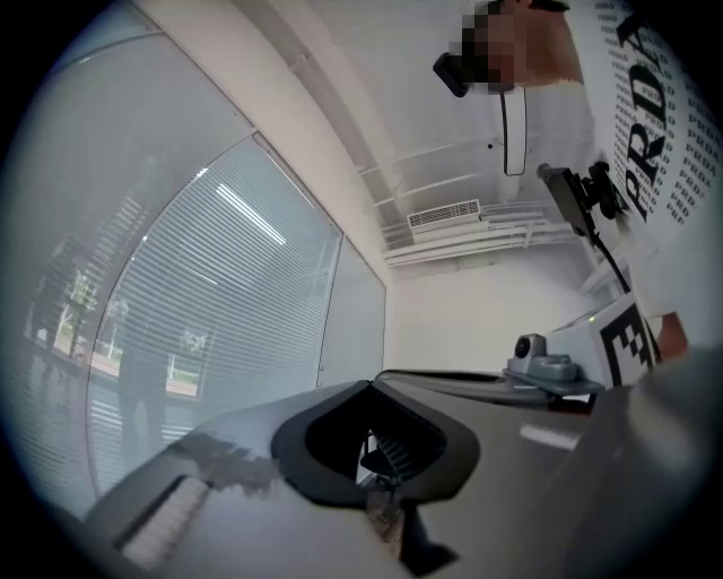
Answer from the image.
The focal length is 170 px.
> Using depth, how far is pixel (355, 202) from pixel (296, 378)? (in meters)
1.82m
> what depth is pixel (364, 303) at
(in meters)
1.79m
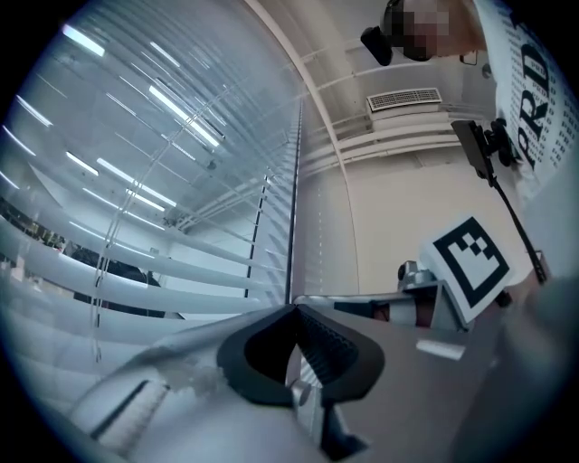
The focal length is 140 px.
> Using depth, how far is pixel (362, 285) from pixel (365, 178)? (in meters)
1.27m
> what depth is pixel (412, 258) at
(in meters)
1.07m
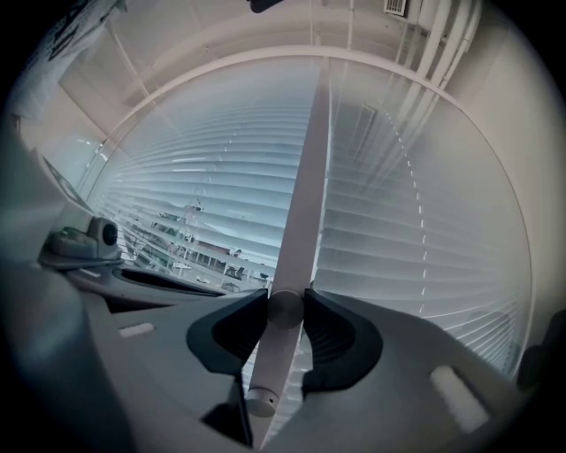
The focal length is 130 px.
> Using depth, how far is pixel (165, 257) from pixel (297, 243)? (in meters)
0.20m
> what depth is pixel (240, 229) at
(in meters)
0.17m
